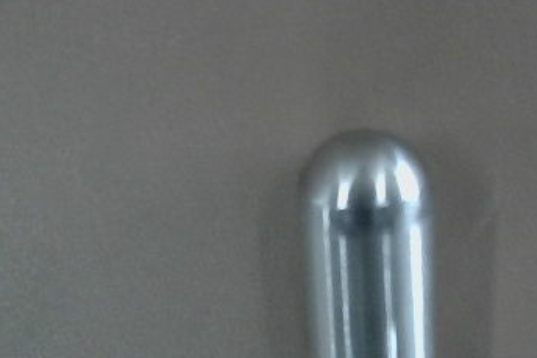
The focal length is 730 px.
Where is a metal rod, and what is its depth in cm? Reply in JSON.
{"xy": [366, 197], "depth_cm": 13.8}
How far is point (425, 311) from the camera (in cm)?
15.3
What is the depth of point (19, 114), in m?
0.134
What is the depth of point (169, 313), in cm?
15.6
